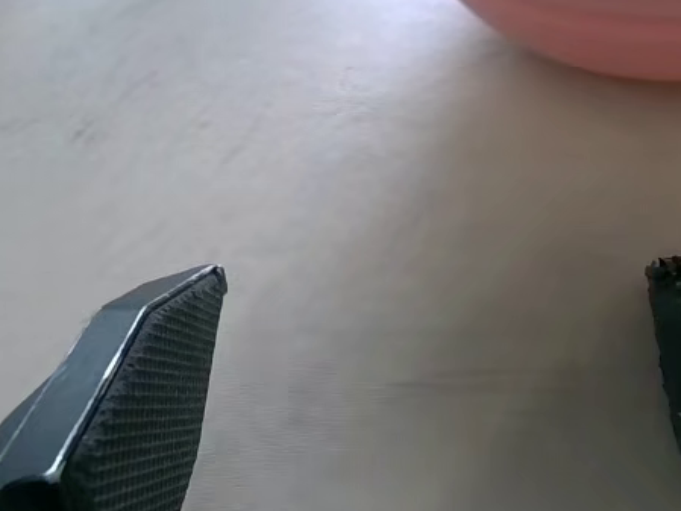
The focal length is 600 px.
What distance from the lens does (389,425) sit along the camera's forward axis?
98 mm

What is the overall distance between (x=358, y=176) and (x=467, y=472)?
0.066 m

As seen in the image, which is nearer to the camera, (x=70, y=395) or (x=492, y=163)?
(x=70, y=395)

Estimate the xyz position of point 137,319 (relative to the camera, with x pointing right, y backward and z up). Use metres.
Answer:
(-0.024, -0.073, -0.008)

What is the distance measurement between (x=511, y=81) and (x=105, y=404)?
11.0 centimetres

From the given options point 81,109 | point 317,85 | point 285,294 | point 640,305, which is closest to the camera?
point 640,305

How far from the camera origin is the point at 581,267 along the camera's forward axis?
0.335 feet

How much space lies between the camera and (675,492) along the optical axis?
8.1 centimetres

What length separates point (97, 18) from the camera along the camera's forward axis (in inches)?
7.97

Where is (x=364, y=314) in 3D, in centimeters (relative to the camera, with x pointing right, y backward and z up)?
(0.5, -11.1, -1.1)

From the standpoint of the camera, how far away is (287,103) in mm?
152

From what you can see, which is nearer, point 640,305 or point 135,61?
point 640,305

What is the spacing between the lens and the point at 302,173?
13.6cm

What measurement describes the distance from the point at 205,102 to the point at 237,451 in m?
0.096

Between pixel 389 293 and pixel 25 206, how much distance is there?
0.336ft

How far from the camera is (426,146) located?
0.130m

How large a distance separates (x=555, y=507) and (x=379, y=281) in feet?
0.161

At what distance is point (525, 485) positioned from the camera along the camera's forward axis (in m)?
0.087

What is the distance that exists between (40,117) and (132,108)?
31 mm

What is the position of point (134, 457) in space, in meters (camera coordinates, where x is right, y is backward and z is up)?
(-0.023, -0.068, -0.022)

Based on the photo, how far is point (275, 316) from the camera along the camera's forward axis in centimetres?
11.6

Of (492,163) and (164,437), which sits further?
(492,163)

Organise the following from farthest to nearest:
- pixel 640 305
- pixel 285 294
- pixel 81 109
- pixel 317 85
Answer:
1. pixel 81 109
2. pixel 317 85
3. pixel 285 294
4. pixel 640 305
